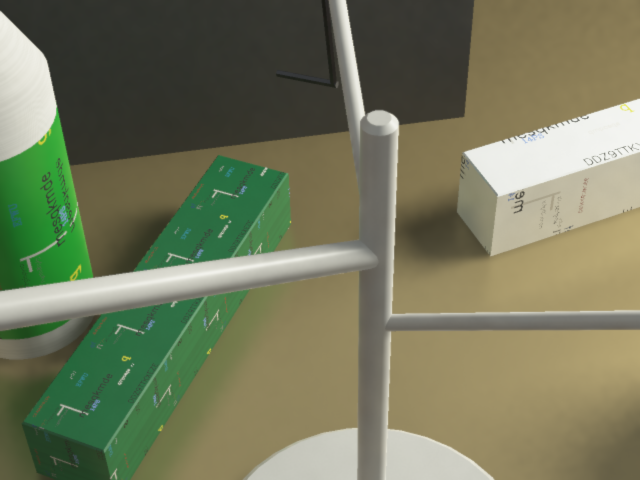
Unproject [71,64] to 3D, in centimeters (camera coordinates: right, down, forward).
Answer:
(-13.5, -9.5, 65.6)

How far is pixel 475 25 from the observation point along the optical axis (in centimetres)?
79.8

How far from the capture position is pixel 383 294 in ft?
1.255

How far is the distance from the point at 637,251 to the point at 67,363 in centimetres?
30.4

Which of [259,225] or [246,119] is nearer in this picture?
[259,225]

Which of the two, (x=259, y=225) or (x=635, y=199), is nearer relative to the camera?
(x=259, y=225)

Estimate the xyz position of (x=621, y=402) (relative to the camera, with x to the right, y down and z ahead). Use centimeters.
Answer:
(14.3, 7.7, 57.4)

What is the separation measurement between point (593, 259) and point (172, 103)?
0.249 metres

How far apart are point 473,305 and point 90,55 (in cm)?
24.5

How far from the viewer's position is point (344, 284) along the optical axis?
0.632 m

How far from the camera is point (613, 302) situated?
2.033 feet

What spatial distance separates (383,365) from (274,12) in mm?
301

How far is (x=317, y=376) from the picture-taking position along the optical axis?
1.929 feet

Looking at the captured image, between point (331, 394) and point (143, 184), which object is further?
point (143, 184)

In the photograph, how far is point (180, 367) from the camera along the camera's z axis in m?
0.567

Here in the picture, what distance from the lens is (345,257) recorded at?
14.23 inches

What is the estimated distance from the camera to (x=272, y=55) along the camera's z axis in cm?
67.4
